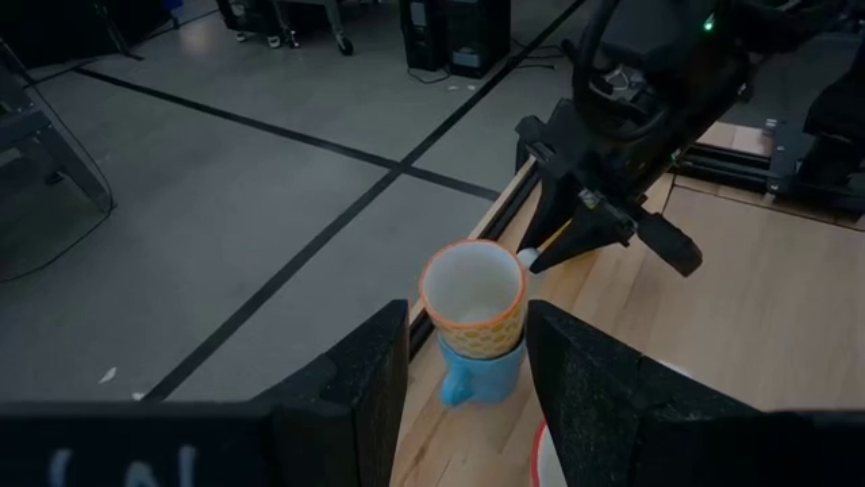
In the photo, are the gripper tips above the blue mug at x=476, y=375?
yes

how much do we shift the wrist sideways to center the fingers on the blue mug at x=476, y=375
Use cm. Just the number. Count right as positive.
2.6

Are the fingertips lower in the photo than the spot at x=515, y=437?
no

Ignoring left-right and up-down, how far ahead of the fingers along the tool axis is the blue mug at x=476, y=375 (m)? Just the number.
0.240

